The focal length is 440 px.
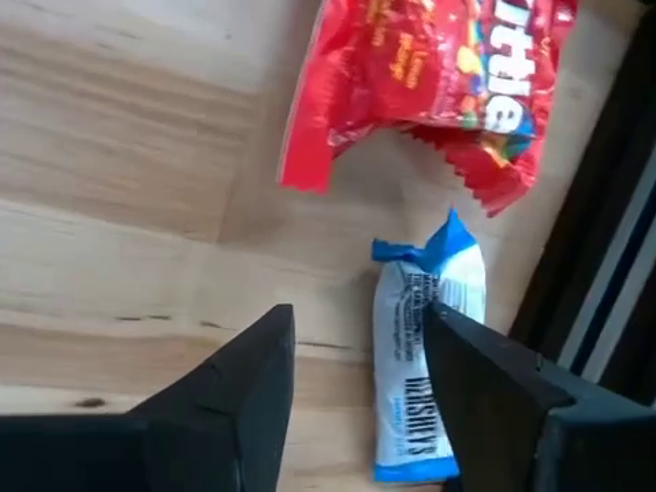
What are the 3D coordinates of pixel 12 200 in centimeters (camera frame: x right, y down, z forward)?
(-6.6, -1.0, 9.2)

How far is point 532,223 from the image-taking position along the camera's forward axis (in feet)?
0.453

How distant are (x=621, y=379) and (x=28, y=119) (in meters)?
0.188

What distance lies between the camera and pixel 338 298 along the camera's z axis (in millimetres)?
124

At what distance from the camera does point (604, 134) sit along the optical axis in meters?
0.133

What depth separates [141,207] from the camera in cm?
10.1

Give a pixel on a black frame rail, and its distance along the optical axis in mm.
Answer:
[644,246], 132 mm

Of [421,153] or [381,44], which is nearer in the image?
[381,44]

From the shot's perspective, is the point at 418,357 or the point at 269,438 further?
the point at 418,357

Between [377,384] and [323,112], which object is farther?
[377,384]

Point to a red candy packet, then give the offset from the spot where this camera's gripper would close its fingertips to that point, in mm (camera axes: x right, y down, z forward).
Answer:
(427,82), offset (11, -53, -14)

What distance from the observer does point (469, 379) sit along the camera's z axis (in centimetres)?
8.1

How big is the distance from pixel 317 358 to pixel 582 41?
0.116 m

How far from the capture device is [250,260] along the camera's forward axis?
0.112 metres

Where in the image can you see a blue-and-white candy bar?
(421,376)

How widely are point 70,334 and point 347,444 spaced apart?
8.7 cm

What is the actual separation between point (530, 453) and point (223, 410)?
0.043 m

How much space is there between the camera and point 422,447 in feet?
0.425

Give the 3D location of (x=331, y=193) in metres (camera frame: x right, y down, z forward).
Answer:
(0.001, -0.014, 0.114)

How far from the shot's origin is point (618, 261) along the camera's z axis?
0.131 metres
